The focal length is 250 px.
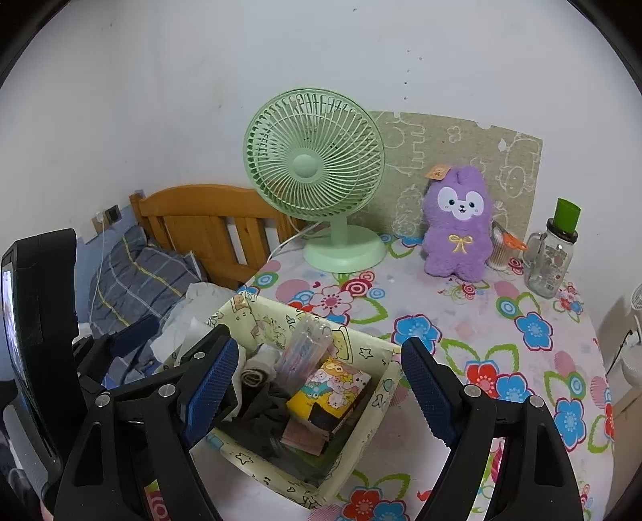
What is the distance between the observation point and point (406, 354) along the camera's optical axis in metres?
0.108

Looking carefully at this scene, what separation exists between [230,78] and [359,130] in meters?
0.463

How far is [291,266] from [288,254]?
0.159ft

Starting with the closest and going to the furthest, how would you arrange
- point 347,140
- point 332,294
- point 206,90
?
point 347,140 → point 332,294 → point 206,90

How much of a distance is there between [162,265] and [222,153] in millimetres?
482

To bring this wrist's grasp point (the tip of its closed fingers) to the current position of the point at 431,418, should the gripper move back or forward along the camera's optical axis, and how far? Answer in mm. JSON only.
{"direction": "back", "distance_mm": 55}

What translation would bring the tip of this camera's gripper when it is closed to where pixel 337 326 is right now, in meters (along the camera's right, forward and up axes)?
(0.015, 0.091, -0.011)

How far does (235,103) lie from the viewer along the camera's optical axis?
1.644 feet

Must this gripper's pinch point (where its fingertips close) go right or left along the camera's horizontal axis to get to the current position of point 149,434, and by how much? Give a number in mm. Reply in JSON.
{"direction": "left", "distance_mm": 50}

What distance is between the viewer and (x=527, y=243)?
1.223 ft

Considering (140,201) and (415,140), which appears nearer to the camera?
(415,140)

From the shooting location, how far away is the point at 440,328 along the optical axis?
1.038 feet

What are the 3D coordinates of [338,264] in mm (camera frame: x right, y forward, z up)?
(35, 447, 19)

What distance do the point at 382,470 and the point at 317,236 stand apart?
17.62 inches

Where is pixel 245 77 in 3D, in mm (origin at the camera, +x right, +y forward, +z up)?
(-181, 447, 487)

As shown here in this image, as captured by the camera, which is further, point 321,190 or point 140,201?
point 140,201

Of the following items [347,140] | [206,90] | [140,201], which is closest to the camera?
[347,140]

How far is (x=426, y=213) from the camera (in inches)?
16.31

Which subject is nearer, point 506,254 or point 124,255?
point 506,254

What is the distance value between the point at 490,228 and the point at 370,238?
0.246 m

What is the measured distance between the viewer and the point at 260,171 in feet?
1.106

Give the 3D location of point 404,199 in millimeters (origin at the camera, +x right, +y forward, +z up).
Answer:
(185, 494, 162)

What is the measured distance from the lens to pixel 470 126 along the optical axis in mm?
341

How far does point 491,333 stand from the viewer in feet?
0.954

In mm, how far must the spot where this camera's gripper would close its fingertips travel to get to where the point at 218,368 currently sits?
58

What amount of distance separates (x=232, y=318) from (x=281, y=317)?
58mm

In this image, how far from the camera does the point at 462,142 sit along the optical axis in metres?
0.366
